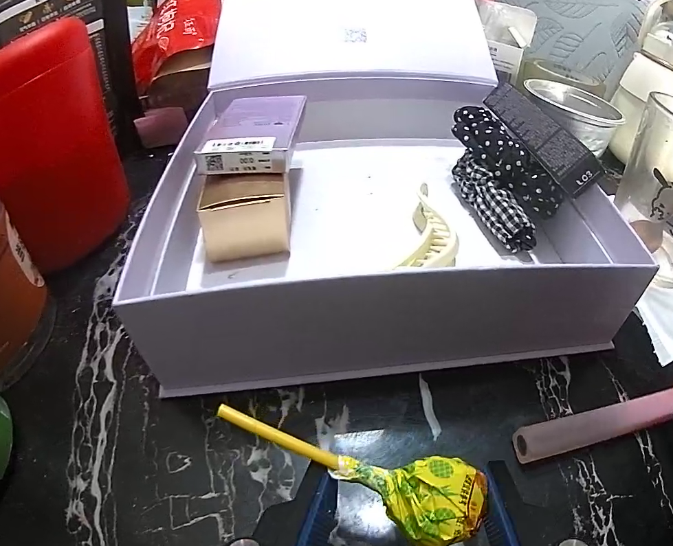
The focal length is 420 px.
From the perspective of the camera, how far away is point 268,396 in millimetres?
170

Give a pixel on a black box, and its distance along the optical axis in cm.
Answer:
(544,132), 21.1 cm

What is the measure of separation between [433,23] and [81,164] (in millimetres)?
285

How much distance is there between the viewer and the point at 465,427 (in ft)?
0.511

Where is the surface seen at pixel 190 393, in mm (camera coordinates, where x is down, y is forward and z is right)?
(49, 170, -65)

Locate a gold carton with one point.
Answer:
(246, 218)

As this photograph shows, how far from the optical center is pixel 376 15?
309 millimetres

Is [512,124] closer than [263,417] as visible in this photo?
No

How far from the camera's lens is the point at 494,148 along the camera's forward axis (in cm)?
23.3

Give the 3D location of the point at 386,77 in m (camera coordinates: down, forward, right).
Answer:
(-0.151, 0.296, 0.032)

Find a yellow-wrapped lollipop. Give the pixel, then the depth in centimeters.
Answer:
(440, 503), 8.9 centimeters

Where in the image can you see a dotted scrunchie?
(499, 170)

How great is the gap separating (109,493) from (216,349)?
0.078 m

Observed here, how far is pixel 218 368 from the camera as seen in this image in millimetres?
163

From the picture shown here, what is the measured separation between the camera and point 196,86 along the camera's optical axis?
1.063 feet

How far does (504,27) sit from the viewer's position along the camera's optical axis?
390mm

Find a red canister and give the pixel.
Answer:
[42, 136]

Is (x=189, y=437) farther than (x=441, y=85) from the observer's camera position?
No

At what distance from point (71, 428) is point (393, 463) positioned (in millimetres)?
149

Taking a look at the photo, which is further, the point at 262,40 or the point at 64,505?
the point at 262,40

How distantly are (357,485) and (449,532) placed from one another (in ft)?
0.199

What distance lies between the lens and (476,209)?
24.8cm

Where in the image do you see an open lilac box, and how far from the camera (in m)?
(392,314), 0.150 m
